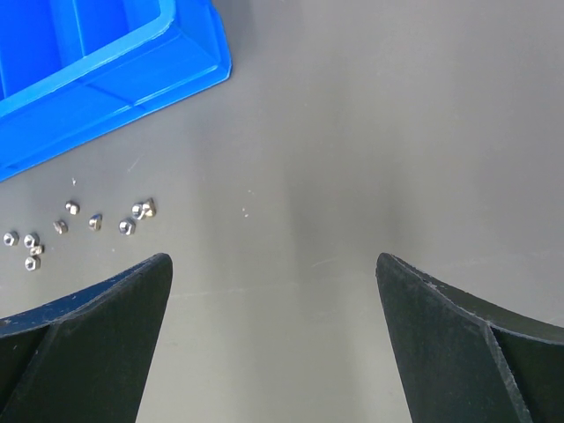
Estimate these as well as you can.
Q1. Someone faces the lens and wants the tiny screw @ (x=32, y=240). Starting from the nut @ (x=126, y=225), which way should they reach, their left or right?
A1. right

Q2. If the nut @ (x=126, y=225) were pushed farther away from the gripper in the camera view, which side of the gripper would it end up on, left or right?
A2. left

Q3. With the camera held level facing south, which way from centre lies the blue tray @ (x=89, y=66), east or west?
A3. east

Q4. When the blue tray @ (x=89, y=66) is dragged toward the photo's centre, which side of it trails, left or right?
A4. left

